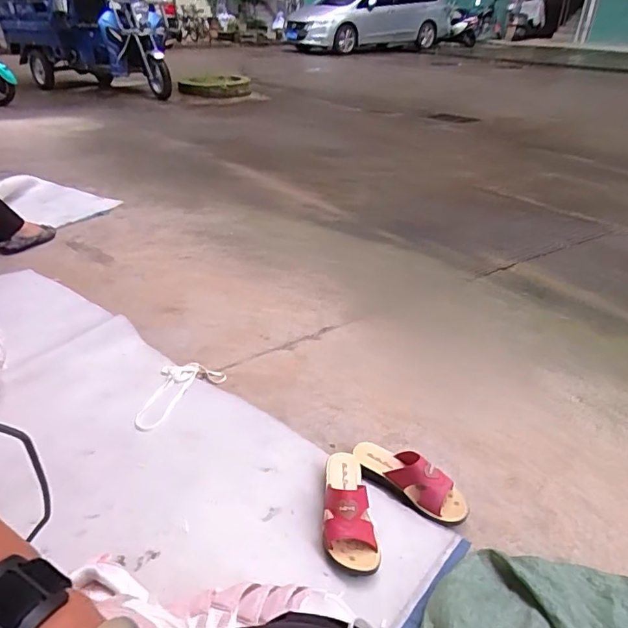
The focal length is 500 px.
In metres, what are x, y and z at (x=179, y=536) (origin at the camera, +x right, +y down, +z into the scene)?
(-0.223, 0.370, 0.828)

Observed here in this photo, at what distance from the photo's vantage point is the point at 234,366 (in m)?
1.26

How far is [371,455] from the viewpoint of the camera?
96.2 cm

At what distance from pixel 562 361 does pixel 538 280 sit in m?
0.54

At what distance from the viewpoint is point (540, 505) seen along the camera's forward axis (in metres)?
0.92

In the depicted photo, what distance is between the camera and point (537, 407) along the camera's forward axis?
118.6 cm

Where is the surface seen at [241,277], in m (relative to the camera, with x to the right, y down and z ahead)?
(-0.247, -0.123, 1.704)

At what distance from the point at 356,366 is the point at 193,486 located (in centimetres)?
51.8

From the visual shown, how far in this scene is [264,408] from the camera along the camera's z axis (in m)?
1.14

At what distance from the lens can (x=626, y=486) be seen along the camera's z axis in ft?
3.21

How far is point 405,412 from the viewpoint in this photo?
113.8 cm

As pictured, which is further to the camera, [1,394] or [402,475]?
[1,394]

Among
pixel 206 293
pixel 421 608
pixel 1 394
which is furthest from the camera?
pixel 206 293

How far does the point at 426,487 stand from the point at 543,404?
18.35 inches

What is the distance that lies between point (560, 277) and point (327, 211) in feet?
3.46

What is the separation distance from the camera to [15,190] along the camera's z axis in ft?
7.17

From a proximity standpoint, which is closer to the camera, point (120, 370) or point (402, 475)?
point (402, 475)

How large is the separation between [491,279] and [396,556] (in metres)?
1.25

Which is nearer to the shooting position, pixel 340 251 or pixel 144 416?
pixel 144 416

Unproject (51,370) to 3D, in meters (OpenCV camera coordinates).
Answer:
(-0.639, 0.138, 1.215)

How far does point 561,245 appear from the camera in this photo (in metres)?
2.08

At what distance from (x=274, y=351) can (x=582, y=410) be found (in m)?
0.76

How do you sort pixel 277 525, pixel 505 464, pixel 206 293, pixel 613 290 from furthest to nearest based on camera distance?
1. pixel 613 290
2. pixel 206 293
3. pixel 505 464
4. pixel 277 525
